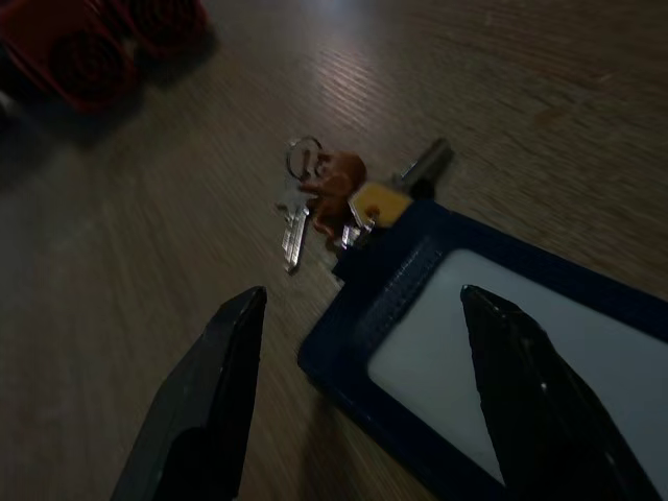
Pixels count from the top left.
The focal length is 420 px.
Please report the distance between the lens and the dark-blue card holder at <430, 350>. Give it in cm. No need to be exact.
11 centimetres

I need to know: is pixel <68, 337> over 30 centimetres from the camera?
no

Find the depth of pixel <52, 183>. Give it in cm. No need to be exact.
28 centimetres

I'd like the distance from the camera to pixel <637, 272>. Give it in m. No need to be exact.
0.11 metres

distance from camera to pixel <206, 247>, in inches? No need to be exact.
7 inches

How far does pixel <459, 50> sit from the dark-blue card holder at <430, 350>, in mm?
145 millimetres

